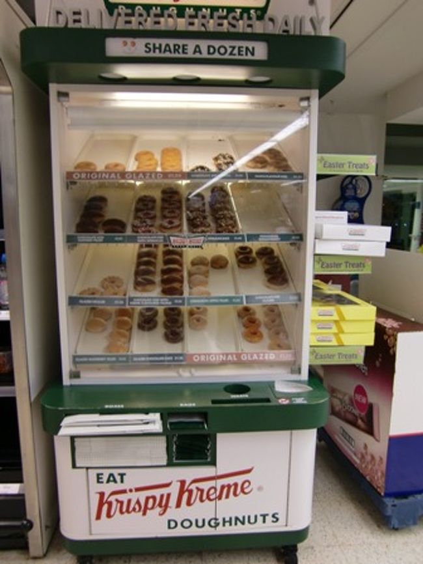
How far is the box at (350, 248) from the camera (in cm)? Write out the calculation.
Endpoints: (314, 247), (385, 250)
Real size ≈ 30.9 cm
Size in the image = sqrt((385 - 314)^2 + (250 - 247)^2) = 71 px
Focal length ≈ 460 px
Distance = focal length * real size / size in the image = 460 * 30.9 / 71 = 200.2 cm
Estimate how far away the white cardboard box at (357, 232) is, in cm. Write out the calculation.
Endpoints: (315, 231), (391, 234)
Real size ≈ 32.8 cm
Size in the image = sqrt((391 - 315)^2 + (234 - 231)^2) = 76 px
Distance = focal length * real size / size in the image = 460 * 32.8 / 76 = 198.5 cm
